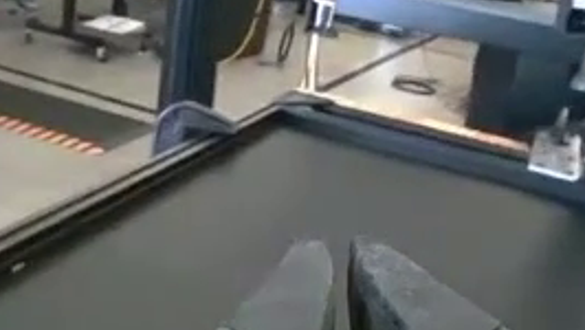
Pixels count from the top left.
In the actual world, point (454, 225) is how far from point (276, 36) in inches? 166.5
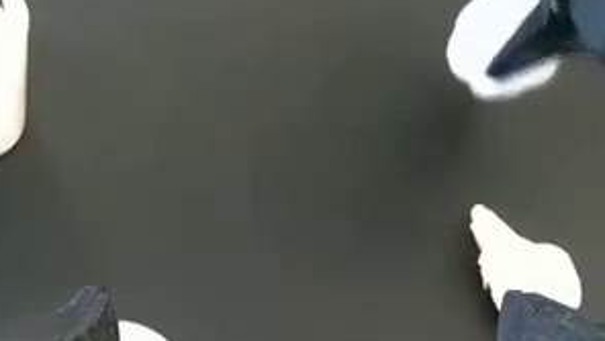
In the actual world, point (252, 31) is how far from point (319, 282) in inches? 6.2
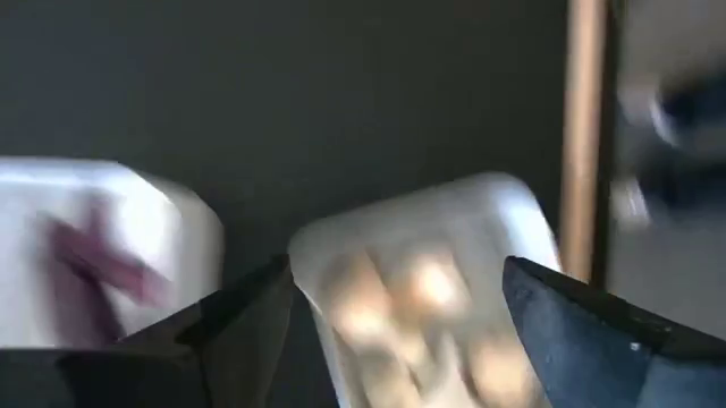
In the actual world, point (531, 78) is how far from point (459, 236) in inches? 5.2
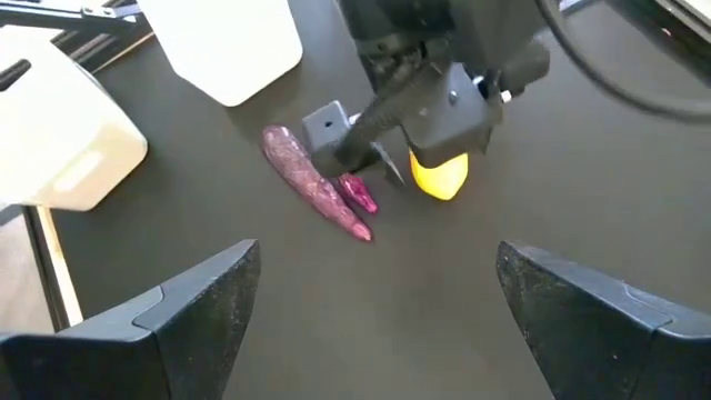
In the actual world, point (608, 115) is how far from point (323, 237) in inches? 12.4
